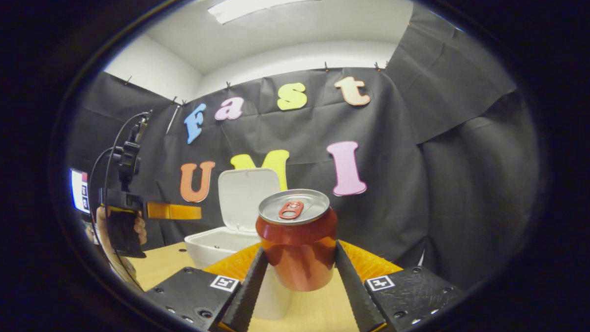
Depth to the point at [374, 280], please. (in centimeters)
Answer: It's about 5.5 centimeters away.
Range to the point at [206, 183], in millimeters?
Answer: It's 873 millimeters away.
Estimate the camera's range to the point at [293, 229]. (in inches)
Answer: Somewhere near 3.7 inches.
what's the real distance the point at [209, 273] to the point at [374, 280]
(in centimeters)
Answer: Straight line: 9.6 centimeters.
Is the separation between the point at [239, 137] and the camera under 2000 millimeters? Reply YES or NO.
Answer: YES
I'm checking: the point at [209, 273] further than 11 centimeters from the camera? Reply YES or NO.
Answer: NO
